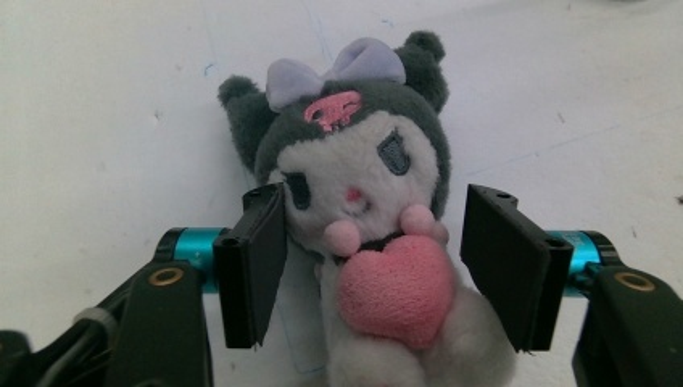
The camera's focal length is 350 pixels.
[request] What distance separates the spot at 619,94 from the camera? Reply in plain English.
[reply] The z-distance from the camera to the spot at 619,94 is 162 mm.
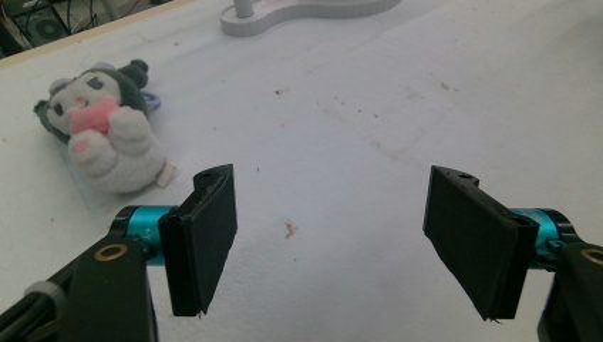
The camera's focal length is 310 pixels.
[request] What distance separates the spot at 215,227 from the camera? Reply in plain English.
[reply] The z-distance from the camera to the spot at 215,227 is 84 mm.
